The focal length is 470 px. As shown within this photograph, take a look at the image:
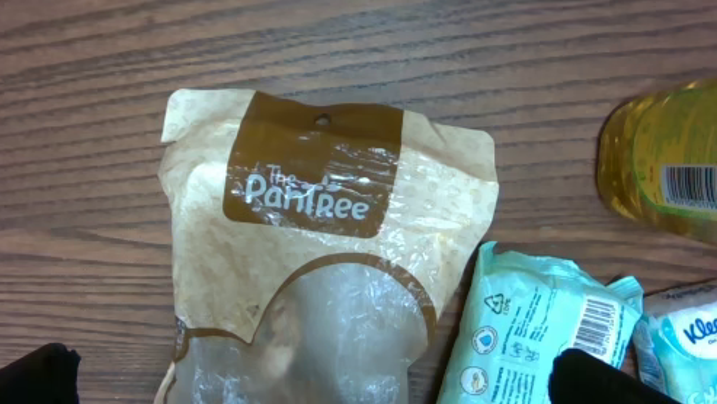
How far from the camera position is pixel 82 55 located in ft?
0.71

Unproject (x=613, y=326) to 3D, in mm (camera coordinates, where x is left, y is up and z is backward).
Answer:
(-115, -56, -221)

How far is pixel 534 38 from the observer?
22.7 centimetres

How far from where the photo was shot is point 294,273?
0.679ft

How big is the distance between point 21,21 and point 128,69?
5.6 cm

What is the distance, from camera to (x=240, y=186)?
0.20 metres

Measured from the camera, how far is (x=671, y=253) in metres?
0.24

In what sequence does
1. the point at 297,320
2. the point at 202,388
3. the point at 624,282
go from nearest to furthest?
the point at 202,388 < the point at 297,320 < the point at 624,282

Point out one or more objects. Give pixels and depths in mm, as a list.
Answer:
- snack bag (330,228): 205 mm
- wipes pack (527,348): 219 mm

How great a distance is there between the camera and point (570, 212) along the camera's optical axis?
0.774 feet

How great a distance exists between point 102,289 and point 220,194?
90mm

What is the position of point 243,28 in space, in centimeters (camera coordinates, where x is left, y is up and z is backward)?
(5.5, 8.2, -21.9)

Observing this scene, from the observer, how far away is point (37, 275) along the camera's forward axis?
0.734 feet

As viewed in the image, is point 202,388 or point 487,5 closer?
point 202,388

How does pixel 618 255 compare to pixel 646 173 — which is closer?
pixel 646 173

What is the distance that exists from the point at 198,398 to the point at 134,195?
0.10 m

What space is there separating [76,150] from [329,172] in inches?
5.01

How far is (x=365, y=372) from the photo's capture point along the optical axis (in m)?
0.21
